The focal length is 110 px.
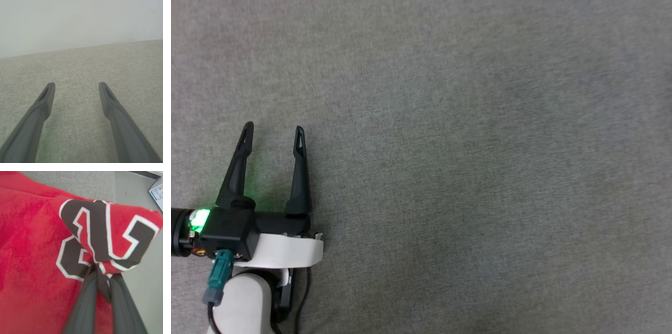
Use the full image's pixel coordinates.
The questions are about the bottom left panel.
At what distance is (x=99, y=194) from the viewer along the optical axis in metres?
0.182

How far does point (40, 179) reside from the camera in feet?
0.511

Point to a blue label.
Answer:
(160, 191)

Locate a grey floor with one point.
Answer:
(161, 284)

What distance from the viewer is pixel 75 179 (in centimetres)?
16.9

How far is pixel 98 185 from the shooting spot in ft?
0.593

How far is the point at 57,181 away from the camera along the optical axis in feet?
0.529

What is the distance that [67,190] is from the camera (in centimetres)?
16.6

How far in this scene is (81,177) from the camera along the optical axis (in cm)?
17.2
